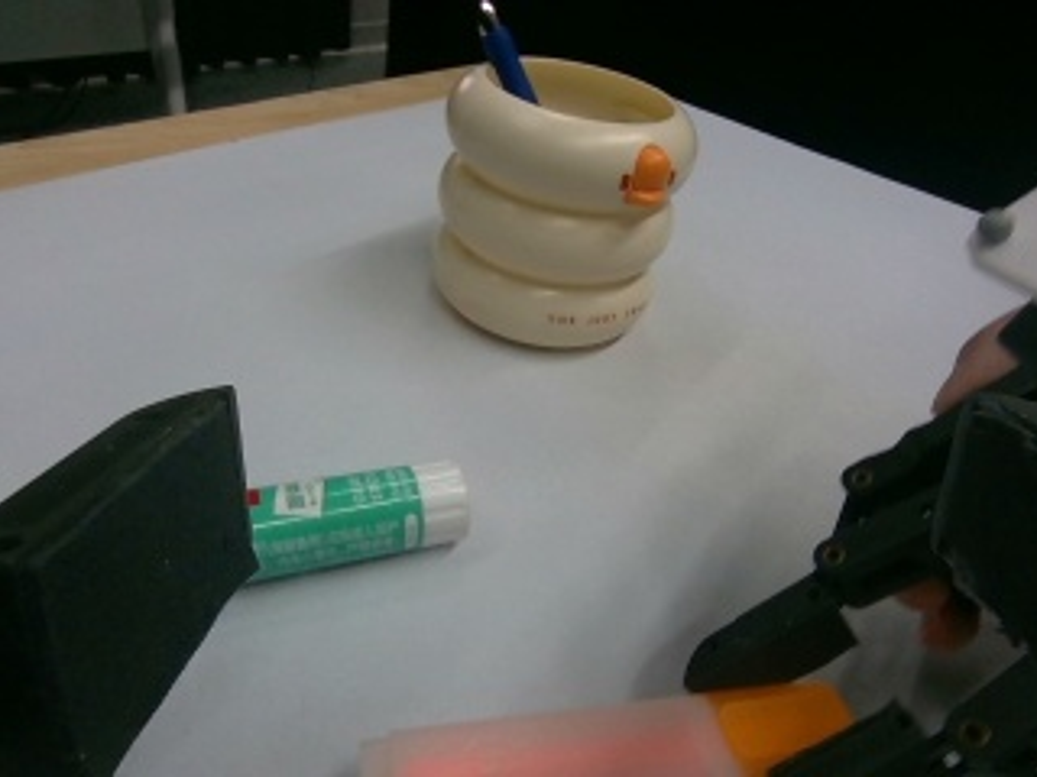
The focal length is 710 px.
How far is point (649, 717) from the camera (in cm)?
16.0
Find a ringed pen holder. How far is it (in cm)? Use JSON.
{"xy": [568, 166], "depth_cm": 25.2}
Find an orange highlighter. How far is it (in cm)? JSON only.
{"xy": [727, 733], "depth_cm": 15.8}
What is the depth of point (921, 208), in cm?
53.9
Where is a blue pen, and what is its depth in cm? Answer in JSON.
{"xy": [497, 43], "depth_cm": 27.8}
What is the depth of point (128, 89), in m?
2.02
